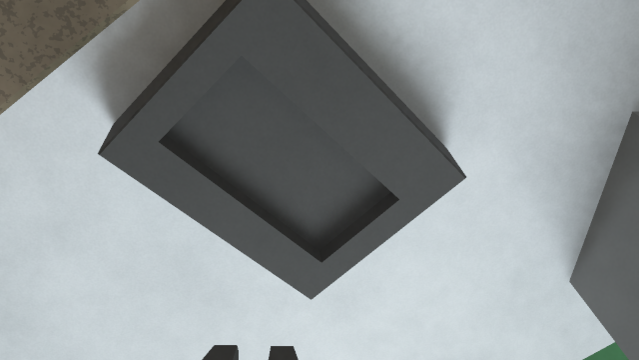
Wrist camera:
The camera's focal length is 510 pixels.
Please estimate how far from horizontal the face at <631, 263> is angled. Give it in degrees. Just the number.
90
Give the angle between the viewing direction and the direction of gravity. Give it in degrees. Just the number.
32
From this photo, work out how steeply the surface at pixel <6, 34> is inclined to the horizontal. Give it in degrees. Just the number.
0
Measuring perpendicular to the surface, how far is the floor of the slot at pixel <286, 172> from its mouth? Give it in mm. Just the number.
6
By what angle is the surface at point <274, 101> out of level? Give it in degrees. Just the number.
0
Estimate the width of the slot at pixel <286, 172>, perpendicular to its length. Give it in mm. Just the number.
32
